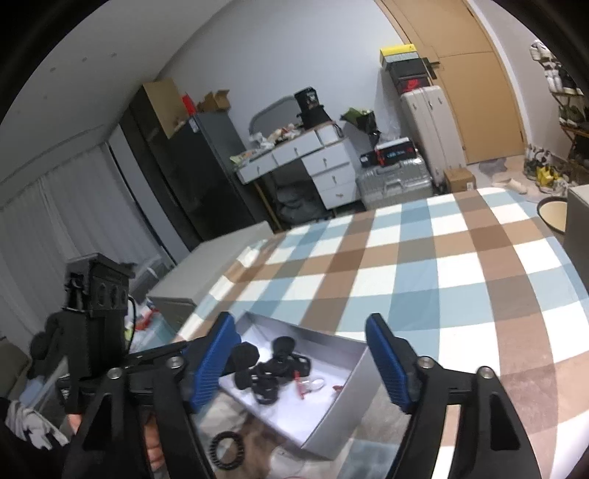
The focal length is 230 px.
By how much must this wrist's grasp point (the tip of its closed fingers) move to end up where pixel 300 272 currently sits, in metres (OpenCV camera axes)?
(-0.001, -0.004, 0.312)

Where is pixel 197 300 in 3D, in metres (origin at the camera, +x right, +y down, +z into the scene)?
(-0.239, 0.103, 0.482)

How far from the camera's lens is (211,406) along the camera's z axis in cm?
23.9

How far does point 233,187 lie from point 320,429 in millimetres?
2055

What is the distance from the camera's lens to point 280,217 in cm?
210.0

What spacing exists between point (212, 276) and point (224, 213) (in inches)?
70.36

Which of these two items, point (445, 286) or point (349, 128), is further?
point (349, 128)

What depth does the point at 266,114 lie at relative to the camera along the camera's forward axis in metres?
1.840

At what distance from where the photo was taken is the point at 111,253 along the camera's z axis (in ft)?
8.124

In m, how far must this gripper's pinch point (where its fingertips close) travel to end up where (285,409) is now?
0.147

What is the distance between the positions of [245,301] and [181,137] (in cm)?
210.6

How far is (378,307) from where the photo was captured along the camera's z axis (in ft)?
0.906

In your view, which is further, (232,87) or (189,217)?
(189,217)

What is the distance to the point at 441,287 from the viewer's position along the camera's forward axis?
245 millimetres

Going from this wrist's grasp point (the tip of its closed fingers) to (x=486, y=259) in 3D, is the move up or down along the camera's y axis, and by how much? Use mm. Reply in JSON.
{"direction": "up", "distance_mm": 32}

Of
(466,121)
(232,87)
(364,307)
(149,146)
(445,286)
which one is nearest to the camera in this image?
(445,286)

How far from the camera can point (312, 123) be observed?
149.1 cm

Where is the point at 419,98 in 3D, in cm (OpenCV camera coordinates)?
(75.1, -100.0, 103.6)

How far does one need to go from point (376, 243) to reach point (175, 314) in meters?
0.608

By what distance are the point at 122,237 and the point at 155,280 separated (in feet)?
6.265

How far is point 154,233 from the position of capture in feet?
9.220

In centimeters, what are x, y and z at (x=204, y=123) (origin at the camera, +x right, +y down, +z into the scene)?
(-88.4, -122.3, 170.0)

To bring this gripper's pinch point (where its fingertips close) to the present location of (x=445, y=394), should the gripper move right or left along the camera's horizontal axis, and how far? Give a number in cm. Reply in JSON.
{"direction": "right", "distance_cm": 4.7}

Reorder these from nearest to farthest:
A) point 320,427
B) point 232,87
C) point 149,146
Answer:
point 320,427
point 232,87
point 149,146

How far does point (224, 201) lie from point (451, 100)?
231.3cm

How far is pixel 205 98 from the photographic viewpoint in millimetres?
1784
